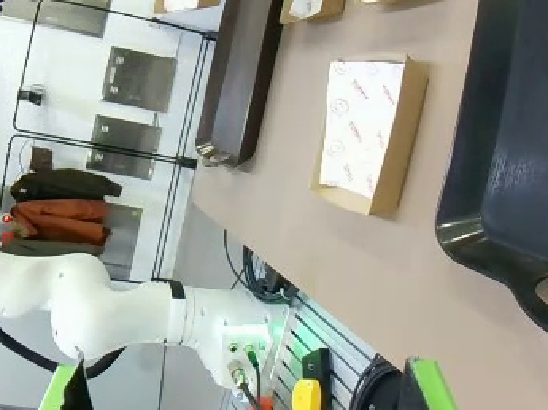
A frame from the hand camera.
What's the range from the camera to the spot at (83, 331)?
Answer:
It's roughly 88.5 centimeters from the lens.
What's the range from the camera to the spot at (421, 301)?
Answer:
It's roughly 45.8 centimeters from the lens.
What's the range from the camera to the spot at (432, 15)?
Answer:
It's roughly 49.7 centimeters from the lens.
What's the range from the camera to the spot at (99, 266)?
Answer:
It's roughly 98.5 centimeters from the lens.
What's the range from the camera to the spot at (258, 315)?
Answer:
It's roughly 102.4 centimeters from the lens.
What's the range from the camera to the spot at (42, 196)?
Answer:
It's roughly 396.3 centimeters from the lens.
